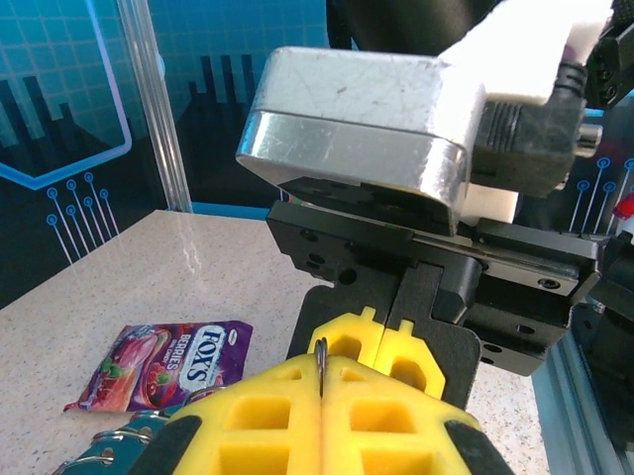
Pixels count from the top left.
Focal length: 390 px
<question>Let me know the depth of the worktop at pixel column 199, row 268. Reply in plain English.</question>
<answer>About 24.6 inches from the camera.</answer>
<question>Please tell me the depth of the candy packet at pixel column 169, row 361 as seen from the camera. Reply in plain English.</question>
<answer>It's 16.1 inches away.</answer>
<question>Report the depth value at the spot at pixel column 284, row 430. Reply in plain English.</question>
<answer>Looks like 2.4 inches.</answer>
